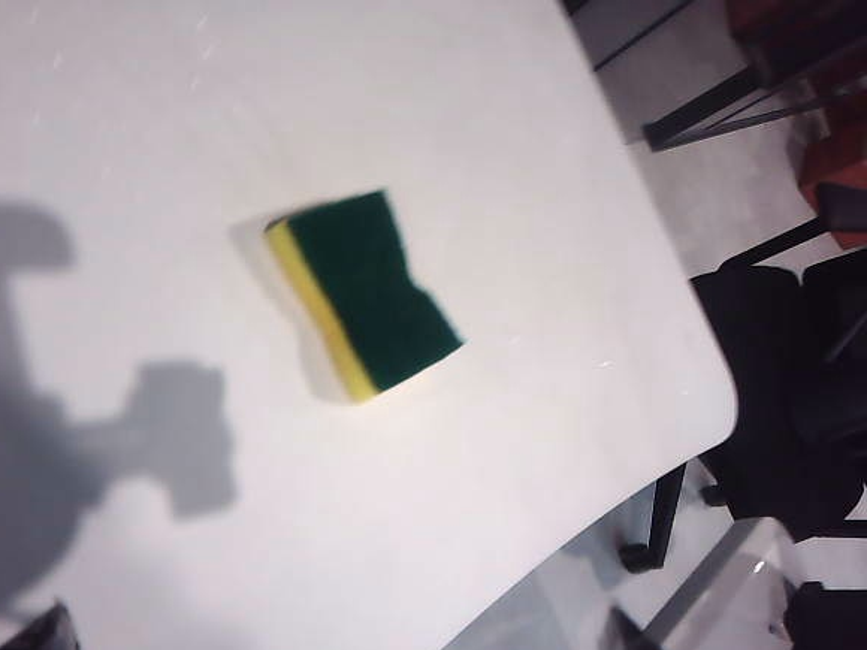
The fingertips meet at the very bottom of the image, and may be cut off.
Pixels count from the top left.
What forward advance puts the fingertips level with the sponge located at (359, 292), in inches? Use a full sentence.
In the gripper's forward direction, the gap from the tips to the sponge located at (359, 292) measures 10.6 inches.

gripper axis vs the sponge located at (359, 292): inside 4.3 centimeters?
No

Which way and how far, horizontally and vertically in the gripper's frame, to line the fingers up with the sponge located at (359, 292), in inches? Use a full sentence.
To line the gripper up with the sponge located at (359, 292) in its own frame, it should move 0.6 inches to the left and 2.5 inches down.

